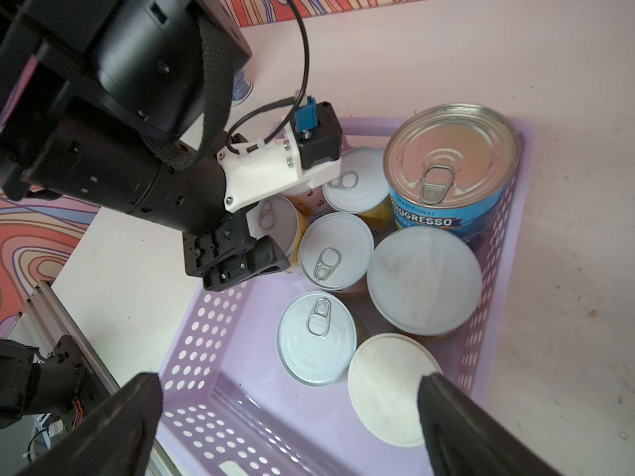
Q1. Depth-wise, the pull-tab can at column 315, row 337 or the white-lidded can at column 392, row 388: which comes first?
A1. The white-lidded can.

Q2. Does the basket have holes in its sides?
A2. Yes, the basket's sides have rows of holes.

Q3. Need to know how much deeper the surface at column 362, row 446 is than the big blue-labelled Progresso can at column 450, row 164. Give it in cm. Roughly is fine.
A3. 4 cm.

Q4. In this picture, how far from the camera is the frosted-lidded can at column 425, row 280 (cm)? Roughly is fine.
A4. 20 cm.

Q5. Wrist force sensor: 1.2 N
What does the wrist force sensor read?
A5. 1.2 N

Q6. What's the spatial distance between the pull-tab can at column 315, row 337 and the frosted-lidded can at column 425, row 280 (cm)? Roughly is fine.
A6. 10 cm.

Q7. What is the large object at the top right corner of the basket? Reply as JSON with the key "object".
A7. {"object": "can"}

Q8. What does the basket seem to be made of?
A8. Light purple plastic

